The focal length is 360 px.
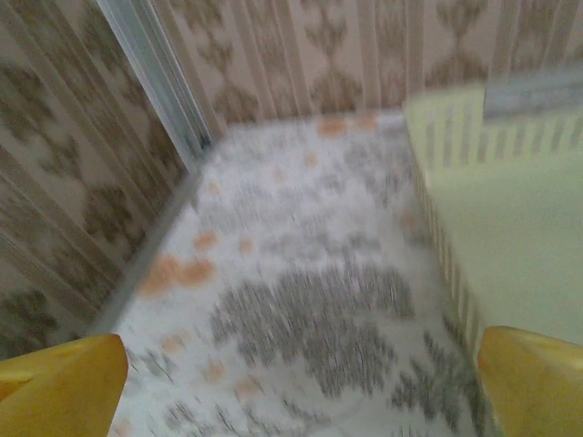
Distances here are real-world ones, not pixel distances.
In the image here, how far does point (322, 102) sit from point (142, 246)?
29.4 cm

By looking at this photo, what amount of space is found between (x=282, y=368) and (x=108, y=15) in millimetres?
411

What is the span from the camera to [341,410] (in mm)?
213

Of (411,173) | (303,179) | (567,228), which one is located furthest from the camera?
(303,179)

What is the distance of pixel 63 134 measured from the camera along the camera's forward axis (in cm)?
34.2

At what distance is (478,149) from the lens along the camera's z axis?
0.30m

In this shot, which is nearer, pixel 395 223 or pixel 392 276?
pixel 392 276

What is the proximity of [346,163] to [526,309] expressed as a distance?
0.22 m

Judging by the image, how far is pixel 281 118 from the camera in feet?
1.62

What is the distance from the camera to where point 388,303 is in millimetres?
255

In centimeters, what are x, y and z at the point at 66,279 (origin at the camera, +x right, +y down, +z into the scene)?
(-22.2, 5.9, 34.3)

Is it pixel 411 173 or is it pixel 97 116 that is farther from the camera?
pixel 97 116

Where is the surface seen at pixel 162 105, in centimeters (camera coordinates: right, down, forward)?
(-17.6, -15.2, 47.0)

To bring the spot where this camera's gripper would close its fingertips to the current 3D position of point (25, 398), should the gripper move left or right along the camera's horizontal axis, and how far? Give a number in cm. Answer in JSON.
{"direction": "left", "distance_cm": 5.0}

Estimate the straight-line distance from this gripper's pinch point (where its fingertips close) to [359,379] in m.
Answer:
0.15

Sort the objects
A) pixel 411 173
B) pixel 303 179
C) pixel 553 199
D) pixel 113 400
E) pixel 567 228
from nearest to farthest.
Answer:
1. pixel 113 400
2. pixel 567 228
3. pixel 553 199
4. pixel 411 173
5. pixel 303 179

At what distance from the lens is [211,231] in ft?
1.16

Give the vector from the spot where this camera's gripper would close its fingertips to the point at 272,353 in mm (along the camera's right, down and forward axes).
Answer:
(-17, 60, 154)

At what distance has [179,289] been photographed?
30.9 centimetres

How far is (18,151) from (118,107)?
134mm

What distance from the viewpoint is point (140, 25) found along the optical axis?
0.41m

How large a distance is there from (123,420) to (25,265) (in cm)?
16.6

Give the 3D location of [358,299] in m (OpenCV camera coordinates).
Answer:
(0.047, 0.060, 0.263)

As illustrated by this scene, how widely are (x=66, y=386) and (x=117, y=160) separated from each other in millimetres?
385

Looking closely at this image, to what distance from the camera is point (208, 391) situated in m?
0.24

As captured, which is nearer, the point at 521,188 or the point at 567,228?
the point at 567,228

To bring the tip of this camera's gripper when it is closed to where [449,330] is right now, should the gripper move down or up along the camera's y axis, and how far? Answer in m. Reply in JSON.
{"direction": "down", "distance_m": 0.039}
